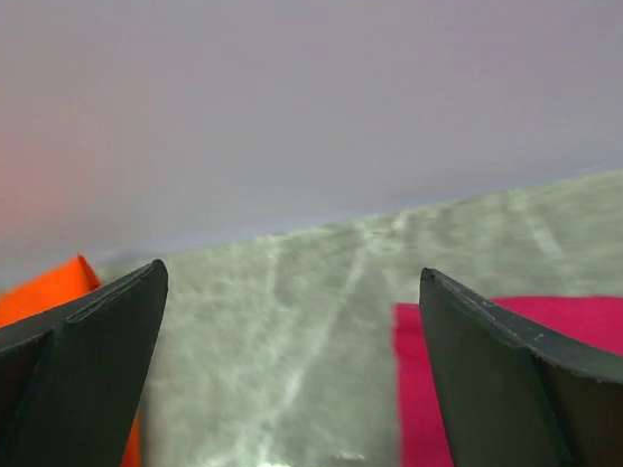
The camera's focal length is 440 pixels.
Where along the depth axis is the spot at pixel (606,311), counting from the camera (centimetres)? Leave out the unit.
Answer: 28.5
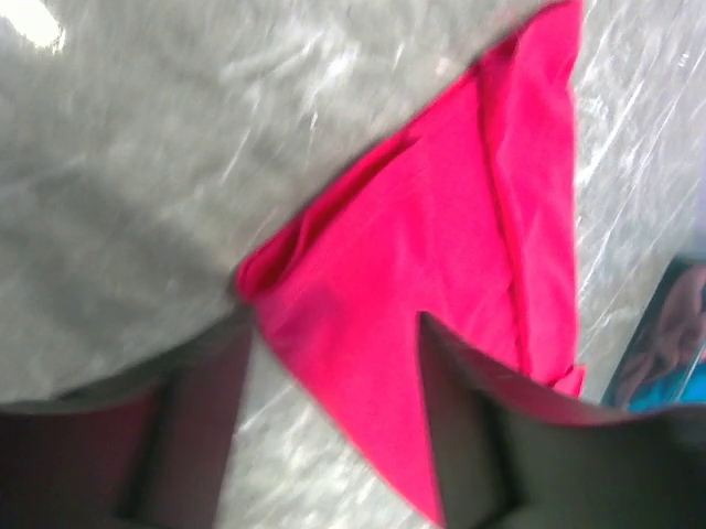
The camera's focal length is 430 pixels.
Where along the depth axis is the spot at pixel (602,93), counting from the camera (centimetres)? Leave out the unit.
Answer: 31.9
